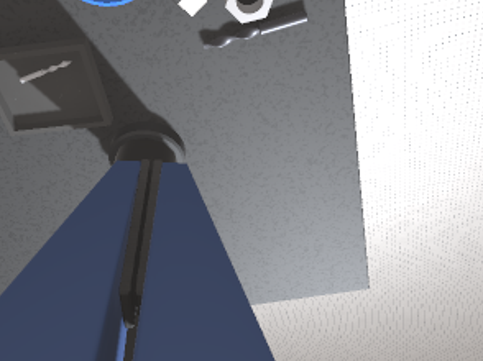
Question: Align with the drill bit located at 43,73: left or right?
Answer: left

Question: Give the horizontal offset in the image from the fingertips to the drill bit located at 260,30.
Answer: right by 65 millimetres

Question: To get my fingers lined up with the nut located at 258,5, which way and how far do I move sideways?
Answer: right by 61 millimetres

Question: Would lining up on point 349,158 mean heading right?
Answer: yes

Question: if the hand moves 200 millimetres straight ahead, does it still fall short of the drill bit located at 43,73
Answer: yes

